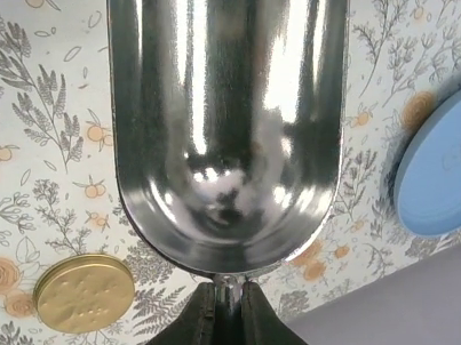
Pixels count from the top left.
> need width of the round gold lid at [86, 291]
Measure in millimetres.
Roughly 80 mm.
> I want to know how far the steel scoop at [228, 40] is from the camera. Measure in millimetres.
The steel scoop at [228, 40] sits about 115 mm away.
